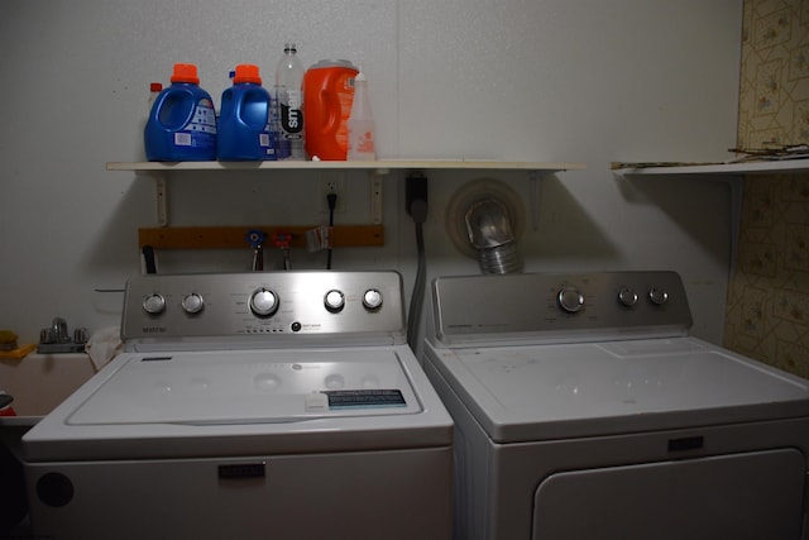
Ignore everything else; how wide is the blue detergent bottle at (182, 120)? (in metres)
Approximately 0.16 m.
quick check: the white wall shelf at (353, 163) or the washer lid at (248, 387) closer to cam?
Going with the washer lid.
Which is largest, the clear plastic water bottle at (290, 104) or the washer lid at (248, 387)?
The washer lid is larger.
